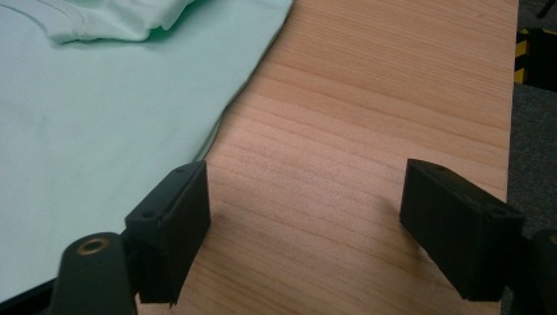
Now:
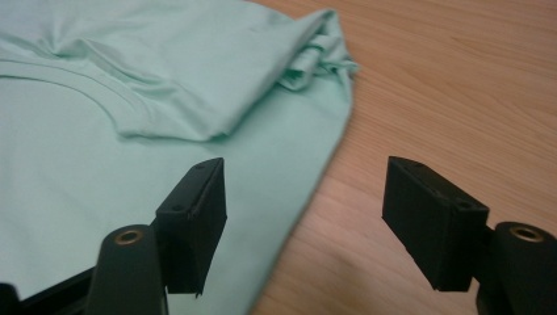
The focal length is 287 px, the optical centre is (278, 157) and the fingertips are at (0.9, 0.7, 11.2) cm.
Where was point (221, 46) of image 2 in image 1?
out of view
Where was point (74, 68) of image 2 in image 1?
out of view
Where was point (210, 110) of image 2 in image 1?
[146, 6]
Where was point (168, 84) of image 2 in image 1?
out of view
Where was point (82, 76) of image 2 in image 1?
out of view
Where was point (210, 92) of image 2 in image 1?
out of view
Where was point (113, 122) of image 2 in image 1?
[44, 30]
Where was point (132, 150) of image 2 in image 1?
[67, 54]
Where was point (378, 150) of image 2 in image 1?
[323, 37]
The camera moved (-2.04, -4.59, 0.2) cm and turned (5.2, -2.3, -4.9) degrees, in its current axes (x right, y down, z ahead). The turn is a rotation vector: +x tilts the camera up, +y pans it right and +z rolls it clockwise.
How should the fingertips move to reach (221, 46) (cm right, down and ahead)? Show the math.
In image 1: out of view, so can't triangulate
Depth ≈ 20.8 cm
Right of the camera = (x − centre x) × depth ÷ focal length = (221 − 278) × 20.8 ÷ 287 = -4.1 cm
Down from the camera = (y − centre y) × depth ÷ focal length = (46 − 157) × 20.8 ÷ 287 = -8.0 cm
Offset = (right, down, depth) − fingertips = (-4.1, -8.0, 20.8) − (0.9, 0.7, 11.2) = (-5.0, -8.7, 9.6) cm
Would closing now pinch that exact spot? no
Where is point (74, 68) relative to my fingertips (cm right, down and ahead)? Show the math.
In image 1: out of view, so can't triangulate
Depth ≈ 19.6 cm
Right of the camera ≈ -14.1 cm
Down from the camera ≈ -6.1 cm
Offset = (right, down, depth) − fingertips = (-14.1, -6.1, 19.6) − (0.9, 0.7, 11.2) = (-15.0, -6.8, 8.4) cm
Would closing now pinch that exact spot? no
